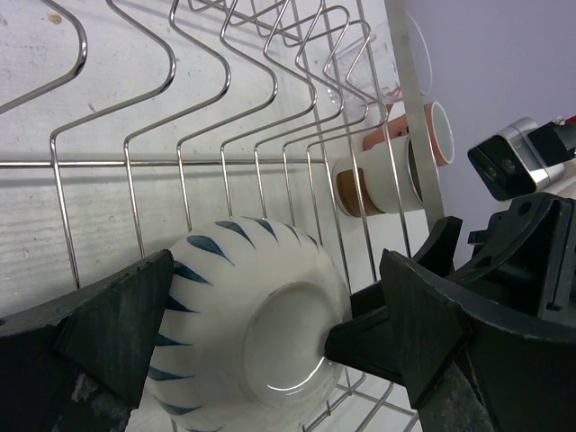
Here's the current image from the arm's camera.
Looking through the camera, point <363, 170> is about 344 mm away.
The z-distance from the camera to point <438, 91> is 612 mm.
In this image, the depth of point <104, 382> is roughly 96 mm.
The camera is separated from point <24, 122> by 163 mm.
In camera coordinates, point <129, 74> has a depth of 206 mm.
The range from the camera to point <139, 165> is 202 mm.
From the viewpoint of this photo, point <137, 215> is 188 mm away.
